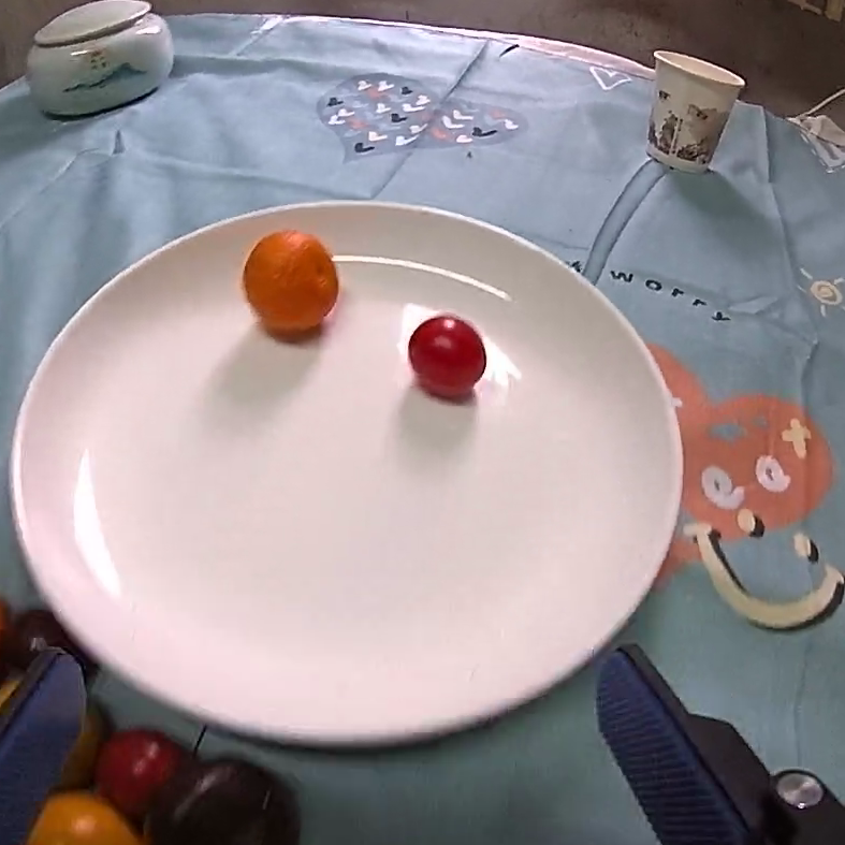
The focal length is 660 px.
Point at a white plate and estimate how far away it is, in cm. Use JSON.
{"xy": [353, 544], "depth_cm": 23.6}
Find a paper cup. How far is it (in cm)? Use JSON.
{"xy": [693, 112], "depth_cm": 37.9}
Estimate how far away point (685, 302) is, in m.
0.32
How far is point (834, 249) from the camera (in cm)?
35.0
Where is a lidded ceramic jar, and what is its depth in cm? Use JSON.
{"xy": [100, 59], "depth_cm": 44.6}
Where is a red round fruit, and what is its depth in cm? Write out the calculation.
Position in the image: (446, 355)
Edges: (408, 339), (482, 374)
Apparent size = √((482 − 408)² + (374 − 339)²) = 82 px
Real size ≈ 3.3 cm
Depth = focal length × real size ÷ apparent size = 660 × 3.3 ÷ 82 = 26.6 cm
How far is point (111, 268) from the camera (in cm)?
34.5
